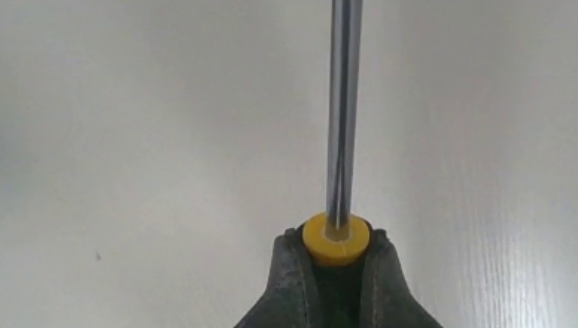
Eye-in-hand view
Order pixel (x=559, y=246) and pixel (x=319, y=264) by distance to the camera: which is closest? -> Pixel (x=319, y=264).
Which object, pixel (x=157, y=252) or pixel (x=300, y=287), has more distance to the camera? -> Pixel (x=157, y=252).
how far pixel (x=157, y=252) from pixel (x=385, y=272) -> 29.0 cm.
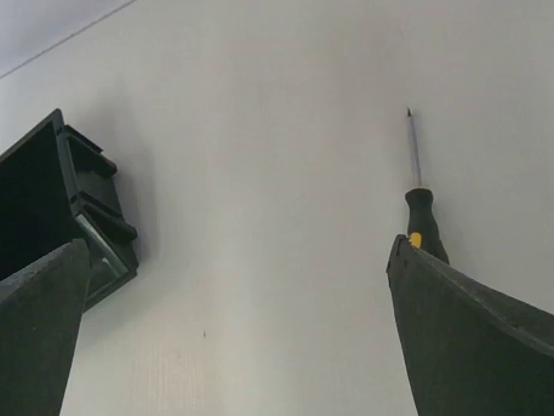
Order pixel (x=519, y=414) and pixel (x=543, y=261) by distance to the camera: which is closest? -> Pixel (x=519, y=414).
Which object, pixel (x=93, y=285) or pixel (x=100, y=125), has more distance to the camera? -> Pixel (x=100, y=125).
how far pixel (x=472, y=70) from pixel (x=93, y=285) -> 32.4 cm.
